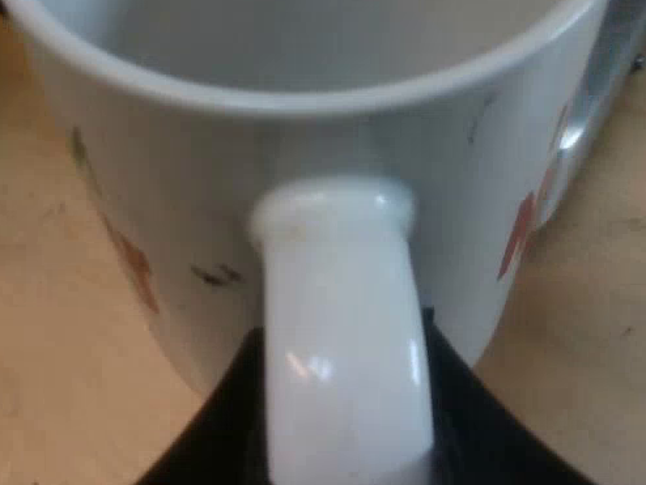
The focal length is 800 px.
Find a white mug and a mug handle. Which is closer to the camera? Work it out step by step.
White mug: pixel (349, 62), depth: about 16.5 cm
Mug handle: pixel (349, 416), depth: about 7.6 cm
Depths: 7.6 < 16.5
Closer to the camera: mug handle
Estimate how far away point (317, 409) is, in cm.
7.7
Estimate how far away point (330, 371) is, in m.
0.08
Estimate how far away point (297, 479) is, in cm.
7.4
